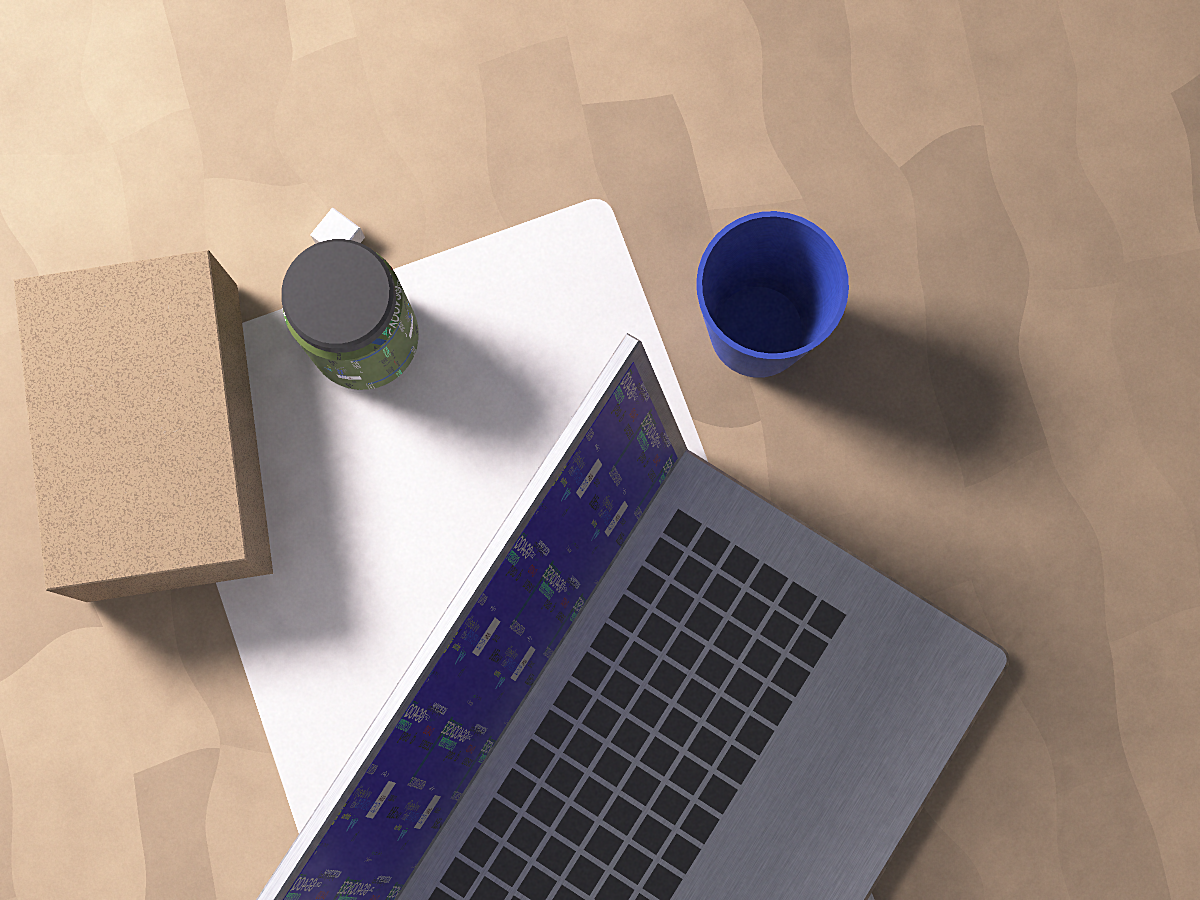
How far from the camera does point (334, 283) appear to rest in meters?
0.972

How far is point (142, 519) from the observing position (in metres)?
0.982

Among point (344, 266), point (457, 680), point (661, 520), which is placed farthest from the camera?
point (661, 520)

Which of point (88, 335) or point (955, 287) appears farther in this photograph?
point (955, 287)

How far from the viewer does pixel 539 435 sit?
1065 mm

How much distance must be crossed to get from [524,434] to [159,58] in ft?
1.039

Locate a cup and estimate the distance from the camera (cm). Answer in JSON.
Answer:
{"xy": [770, 291], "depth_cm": 107.4}

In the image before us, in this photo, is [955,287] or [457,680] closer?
[457,680]

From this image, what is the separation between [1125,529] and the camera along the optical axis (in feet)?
3.455

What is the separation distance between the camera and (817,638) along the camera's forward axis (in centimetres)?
103.2

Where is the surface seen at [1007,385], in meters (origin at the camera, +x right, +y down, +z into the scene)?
(0.235, -0.037, 1.068)

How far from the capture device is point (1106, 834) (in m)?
1.026

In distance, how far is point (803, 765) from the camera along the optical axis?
1021 millimetres

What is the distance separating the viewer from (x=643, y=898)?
1.010 meters

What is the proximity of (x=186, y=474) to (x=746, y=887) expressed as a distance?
37.6cm

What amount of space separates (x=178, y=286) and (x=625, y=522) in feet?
0.899

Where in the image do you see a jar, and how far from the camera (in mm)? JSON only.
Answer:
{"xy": [350, 314], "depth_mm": 969}

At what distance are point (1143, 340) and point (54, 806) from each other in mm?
673

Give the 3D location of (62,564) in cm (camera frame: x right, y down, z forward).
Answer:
(-28.4, 6.0, 97.9)
